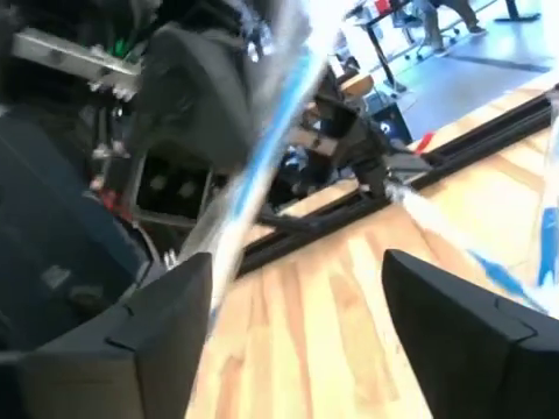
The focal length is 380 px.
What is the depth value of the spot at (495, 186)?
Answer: It's about 519 mm away.
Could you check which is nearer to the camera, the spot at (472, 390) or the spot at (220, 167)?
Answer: That's the spot at (472, 390).
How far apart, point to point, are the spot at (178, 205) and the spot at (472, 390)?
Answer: 179 mm or so.
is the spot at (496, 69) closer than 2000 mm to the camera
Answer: nope
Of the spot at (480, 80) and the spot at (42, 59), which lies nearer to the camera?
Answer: The spot at (42, 59) is closer to the camera.
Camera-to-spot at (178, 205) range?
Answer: I'd say 219 mm.
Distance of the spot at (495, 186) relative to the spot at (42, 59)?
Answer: 536 mm
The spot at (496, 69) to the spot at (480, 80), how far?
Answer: Close to 165 mm.
